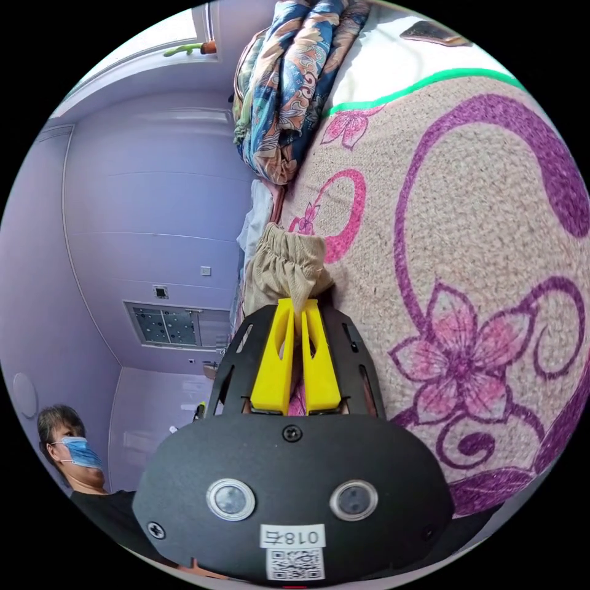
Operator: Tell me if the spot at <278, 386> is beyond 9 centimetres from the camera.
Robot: no
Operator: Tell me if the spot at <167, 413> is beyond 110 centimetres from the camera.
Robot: yes
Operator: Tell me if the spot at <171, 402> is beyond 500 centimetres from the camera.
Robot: no
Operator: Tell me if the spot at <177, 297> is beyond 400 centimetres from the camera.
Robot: no
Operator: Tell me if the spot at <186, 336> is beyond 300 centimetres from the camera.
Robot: no
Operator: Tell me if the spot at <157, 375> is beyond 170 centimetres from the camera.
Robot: yes
